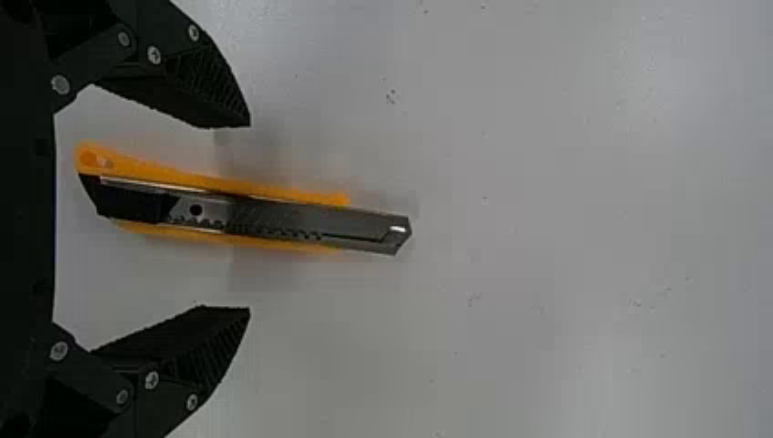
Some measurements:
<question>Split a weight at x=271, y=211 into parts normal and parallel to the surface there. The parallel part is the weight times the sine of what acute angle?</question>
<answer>1°</answer>
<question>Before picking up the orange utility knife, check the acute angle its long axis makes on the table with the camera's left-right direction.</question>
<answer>12°</answer>
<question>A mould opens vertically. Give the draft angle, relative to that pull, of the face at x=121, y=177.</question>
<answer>56°</answer>
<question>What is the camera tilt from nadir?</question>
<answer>8°</answer>
